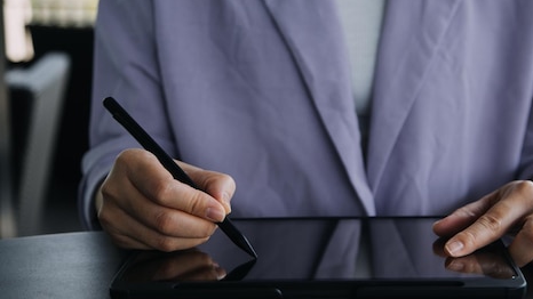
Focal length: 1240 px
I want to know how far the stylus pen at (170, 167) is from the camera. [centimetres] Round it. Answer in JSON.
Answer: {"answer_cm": 81}
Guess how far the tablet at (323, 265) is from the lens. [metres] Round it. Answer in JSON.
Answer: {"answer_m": 0.75}
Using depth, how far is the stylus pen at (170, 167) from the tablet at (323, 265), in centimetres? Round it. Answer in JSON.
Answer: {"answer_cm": 13}
